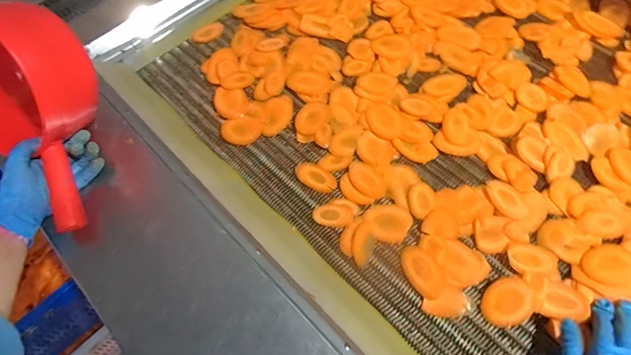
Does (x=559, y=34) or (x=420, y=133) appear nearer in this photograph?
(x=420, y=133)

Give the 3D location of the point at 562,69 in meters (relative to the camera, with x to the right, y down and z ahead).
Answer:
(0.424, -0.184, 0.701)

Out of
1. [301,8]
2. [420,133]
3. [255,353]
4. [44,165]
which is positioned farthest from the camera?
[301,8]

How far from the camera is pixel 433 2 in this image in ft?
2.58

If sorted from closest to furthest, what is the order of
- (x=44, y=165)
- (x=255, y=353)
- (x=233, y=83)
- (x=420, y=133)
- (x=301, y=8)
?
(x=255, y=353) → (x=44, y=165) → (x=420, y=133) → (x=233, y=83) → (x=301, y=8)

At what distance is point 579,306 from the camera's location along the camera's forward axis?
51.0 centimetres

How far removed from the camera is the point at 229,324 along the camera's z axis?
493mm

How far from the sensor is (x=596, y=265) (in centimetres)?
53.5

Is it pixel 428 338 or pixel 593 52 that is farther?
pixel 593 52

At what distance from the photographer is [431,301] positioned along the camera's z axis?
53.4cm

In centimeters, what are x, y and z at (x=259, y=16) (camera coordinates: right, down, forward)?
(-10.8, -31.3, 79.5)

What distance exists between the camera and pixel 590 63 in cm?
70.7

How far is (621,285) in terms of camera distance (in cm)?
51.8

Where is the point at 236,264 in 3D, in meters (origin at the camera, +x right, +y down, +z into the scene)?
(-0.100, 0.110, 0.519)

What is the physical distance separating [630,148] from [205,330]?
661 millimetres

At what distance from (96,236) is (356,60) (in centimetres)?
50.3

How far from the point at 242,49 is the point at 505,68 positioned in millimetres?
467

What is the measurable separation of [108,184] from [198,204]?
0.474 ft

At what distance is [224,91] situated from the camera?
710mm

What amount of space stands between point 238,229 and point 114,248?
168 mm

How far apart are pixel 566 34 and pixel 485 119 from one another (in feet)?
0.84

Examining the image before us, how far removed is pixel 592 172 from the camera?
23.77 inches

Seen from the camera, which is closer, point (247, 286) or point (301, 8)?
point (247, 286)
